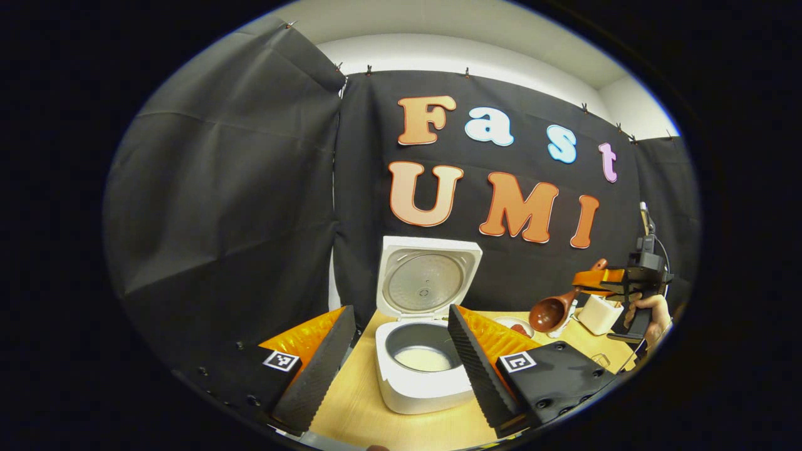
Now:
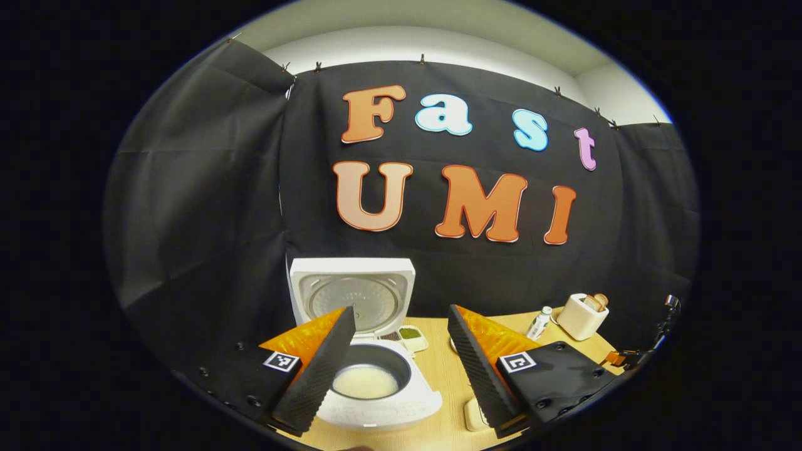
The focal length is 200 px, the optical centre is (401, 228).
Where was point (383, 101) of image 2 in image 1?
[436, 109]
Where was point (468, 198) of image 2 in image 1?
[509, 202]
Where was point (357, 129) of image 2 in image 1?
[413, 133]
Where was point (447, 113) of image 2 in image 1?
[492, 125]
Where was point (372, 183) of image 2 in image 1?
[425, 183]
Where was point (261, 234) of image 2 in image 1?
[314, 222]
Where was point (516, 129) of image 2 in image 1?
[550, 143]
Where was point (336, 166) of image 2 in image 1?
[392, 165]
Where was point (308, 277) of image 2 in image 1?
[398, 252]
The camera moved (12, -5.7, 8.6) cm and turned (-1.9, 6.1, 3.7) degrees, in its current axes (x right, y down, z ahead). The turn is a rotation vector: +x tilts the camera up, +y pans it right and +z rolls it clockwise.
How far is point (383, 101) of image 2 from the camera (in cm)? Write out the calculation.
In image 1: (436, 109)
Lens distortion: too large to triangulate
Depth by eye ≈ 71.5 cm
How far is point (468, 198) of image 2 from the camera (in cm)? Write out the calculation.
In image 1: (509, 202)
Lens distortion: too large to triangulate
Depth by eye ≈ 75.8 cm
